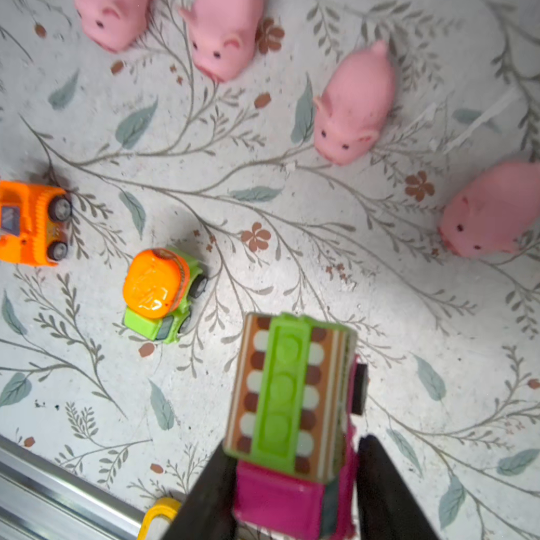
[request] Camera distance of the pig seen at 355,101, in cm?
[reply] roughly 15.2 centimetres
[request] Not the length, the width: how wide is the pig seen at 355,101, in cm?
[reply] roughly 3.0 centimetres
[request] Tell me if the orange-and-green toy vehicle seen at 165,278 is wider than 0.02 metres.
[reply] yes
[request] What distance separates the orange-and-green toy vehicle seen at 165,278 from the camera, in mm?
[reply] roughly 162 millimetres
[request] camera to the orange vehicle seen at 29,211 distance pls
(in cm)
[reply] roughly 18.5 centimetres
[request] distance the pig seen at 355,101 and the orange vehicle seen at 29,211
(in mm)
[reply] roughly 175 millimetres
